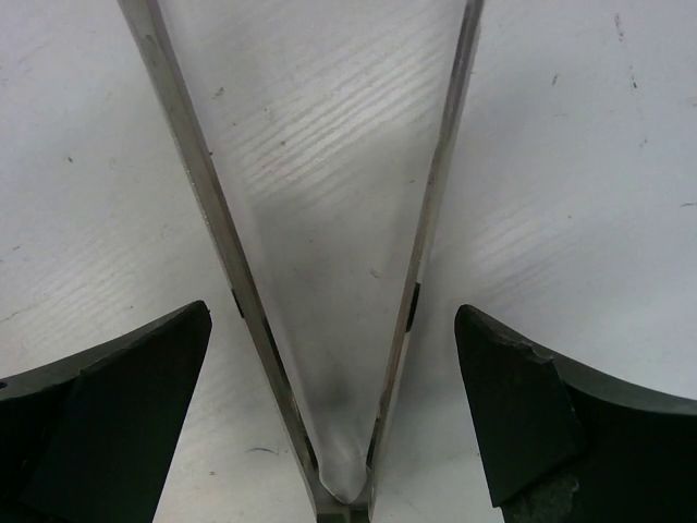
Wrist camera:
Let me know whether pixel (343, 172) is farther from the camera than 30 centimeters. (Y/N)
N
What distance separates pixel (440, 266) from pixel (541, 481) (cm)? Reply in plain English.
~8.4 centimeters
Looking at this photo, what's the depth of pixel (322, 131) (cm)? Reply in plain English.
Somewhere near 14.8 centimeters.
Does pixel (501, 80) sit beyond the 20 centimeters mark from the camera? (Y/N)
N
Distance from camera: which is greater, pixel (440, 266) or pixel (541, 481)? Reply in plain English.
Pixel (440, 266) is the more distant one.
